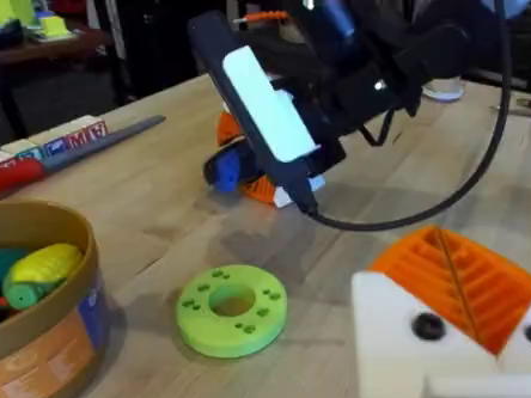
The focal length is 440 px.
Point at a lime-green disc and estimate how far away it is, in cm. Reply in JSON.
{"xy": [232, 300], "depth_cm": 37.4}
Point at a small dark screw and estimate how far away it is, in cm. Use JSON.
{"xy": [428, 329], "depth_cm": 11.1}
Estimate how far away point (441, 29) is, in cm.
34.8
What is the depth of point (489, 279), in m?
0.14
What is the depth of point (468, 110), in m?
0.78
